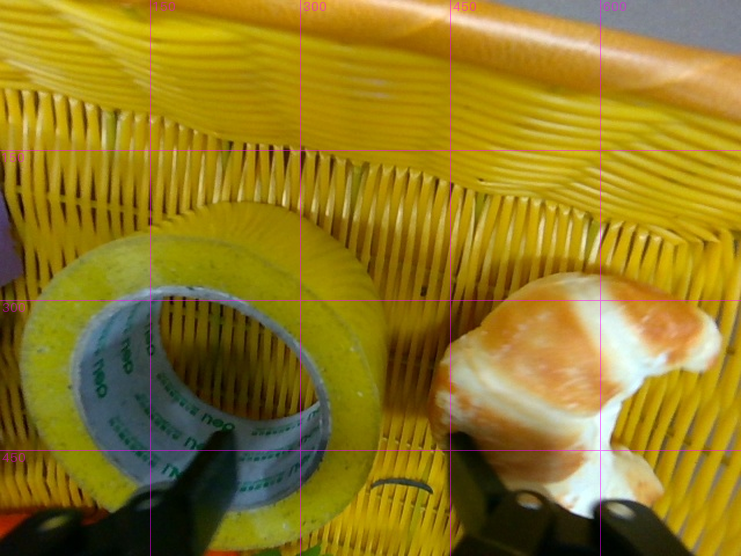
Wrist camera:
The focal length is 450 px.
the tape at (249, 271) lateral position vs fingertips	23 mm to the left
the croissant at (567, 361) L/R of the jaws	right
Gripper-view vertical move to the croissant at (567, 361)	up
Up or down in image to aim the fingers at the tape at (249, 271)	up
